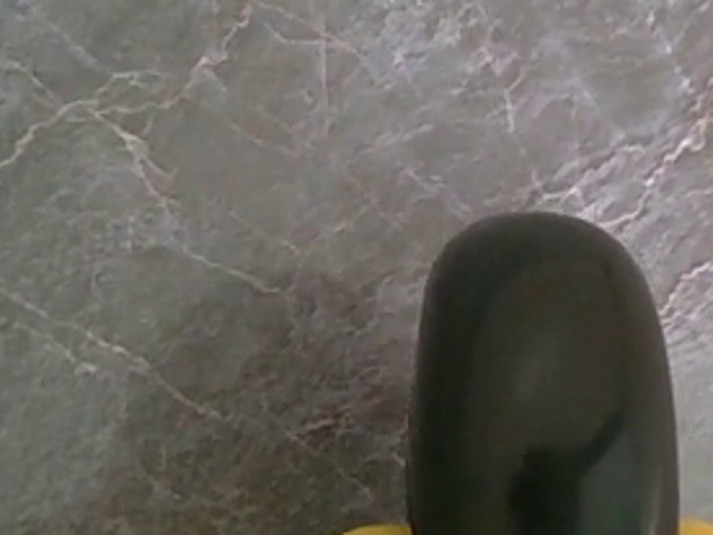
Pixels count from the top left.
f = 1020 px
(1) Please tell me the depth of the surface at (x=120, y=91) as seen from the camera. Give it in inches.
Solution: 4.4
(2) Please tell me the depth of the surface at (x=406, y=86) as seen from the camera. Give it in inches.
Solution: 5.0
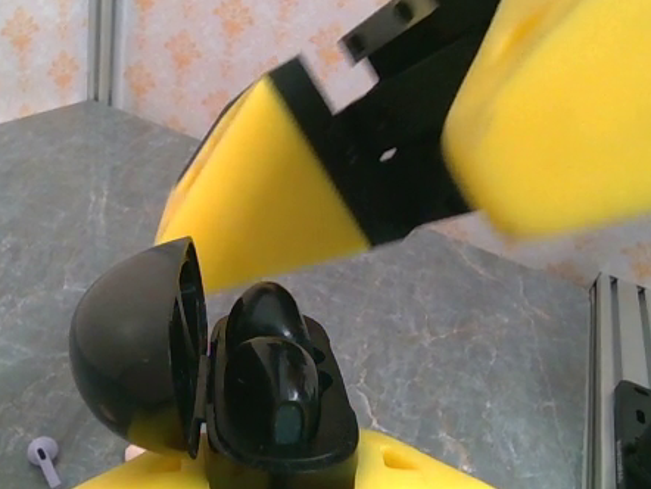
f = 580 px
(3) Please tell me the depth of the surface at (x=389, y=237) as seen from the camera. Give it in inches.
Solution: 6.9
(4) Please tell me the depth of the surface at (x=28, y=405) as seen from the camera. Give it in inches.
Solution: 13.6
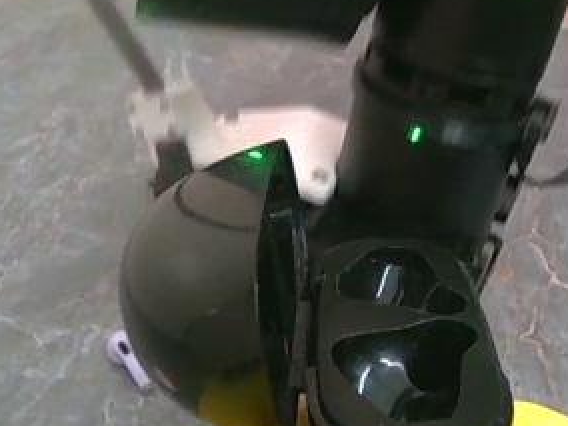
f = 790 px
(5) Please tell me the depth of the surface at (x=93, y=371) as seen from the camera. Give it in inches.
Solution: 14.6
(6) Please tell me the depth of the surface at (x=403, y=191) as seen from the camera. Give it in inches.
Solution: 9.5
